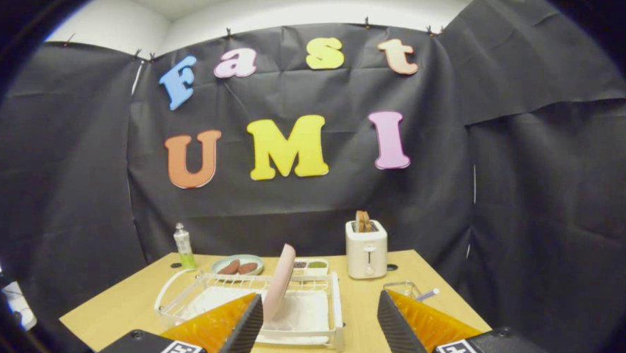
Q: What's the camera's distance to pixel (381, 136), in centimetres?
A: Close to 97.1 cm.
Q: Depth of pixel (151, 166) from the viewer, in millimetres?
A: Roughly 975 mm from the viewpoint.
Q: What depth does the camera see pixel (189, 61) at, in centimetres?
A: 98.1 cm from the camera.
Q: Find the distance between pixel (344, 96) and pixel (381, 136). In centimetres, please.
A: Best guess: 26.7 cm.
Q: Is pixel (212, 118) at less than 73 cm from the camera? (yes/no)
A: no
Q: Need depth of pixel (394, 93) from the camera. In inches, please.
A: I'd estimate 38.5 in.
